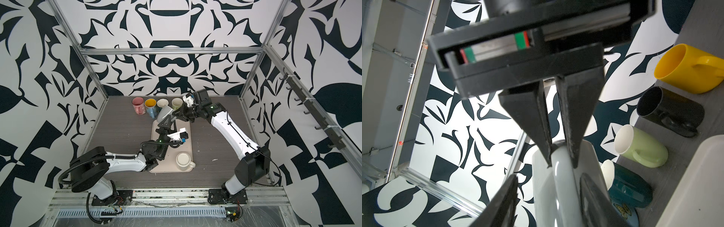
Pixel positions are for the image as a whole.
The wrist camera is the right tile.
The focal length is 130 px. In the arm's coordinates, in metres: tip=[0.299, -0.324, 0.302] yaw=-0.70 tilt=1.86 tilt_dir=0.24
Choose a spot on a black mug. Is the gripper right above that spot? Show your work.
Black mug: at (669, 112)
Spot straight below the gripper: (554, 186)
Offset right in the picture ≈ 0.197 m
Offset up in the picture ≈ 0.171 m
Picture right, in the arm's axes = (cos(yaw), sin(yaw)) = (cos(-0.70), sin(-0.70)) = (0.765, -0.644)
Picture up, in the arm's axes = (-sin(yaw), cos(yaw)) = (0.644, 0.765)
Move = offset right * picture right + offset up * picture up = 0.197 * (0.765, -0.644) + 0.171 * (0.644, 0.765) = (0.261, 0.004) m
New position = tip + move = (0.299, -0.324) + (0.261, 0.004) = (0.560, -0.320) m
Distance to move = sqrt(0.261^2 + 0.004^2) = 0.261 m
Lined up (within 0.02 m)? 0.261 >= 0.02, so no
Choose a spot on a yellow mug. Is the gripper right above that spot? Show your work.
Yellow mug: at (687, 68)
Spot straight below the gripper: (554, 186)
Offset right in the picture ≈ 0.281 m
Offset up in the picture ≈ 0.137 m
Picture right, in the arm's axes = (cos(yaw), sin(yaw)) = (cos(-0.70), sin(-0.70)) = (0.765, -0.644)
Picture up, in the arm's axes = (-sin(yaw), cos(yaw)) = (0.644, 0.765)
Move = offset right * picture right + offset up * picture up = 0.281 * (0.765, -0.644) + 0.137 * (0.644, 0.765) = (0.303, -0.076) m
New position = tip + move = (0.299, -0.324) + (0.303, -0.076) = (0.602, -0.400) m
Distance to move = sqrt(0.303^2 + (-0.076)^2) = 0.312 m
Lined up (within 0.02 m)? 0.312 >= 0.02, so no
